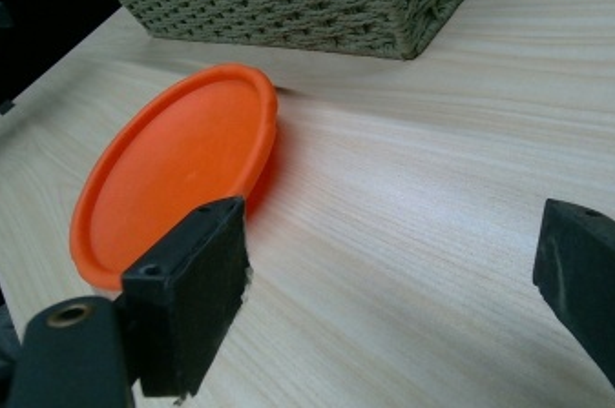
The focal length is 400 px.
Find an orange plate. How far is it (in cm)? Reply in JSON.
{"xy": [183, 157], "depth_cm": 25.1}
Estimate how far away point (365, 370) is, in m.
0.134
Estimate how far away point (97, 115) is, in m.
0.384
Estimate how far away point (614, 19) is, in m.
0.175
